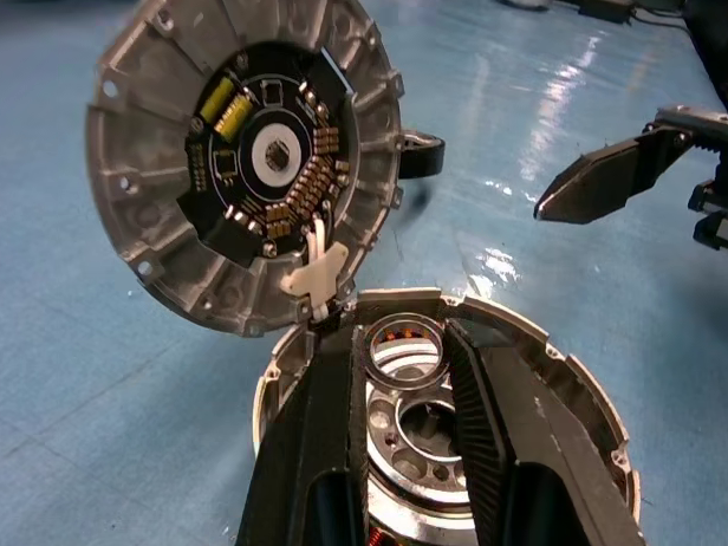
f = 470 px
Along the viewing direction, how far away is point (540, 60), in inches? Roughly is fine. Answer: Approximately 20 inches.
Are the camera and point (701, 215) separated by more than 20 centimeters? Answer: Yes.
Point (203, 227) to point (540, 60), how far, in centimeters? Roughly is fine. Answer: Approximately 51 centimeters.
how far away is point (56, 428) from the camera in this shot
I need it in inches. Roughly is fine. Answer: Approximately 5 inches.
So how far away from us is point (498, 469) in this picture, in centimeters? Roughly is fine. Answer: Approximately 6 centimeters.
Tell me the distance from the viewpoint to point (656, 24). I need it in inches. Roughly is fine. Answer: Approximately 31 inches.
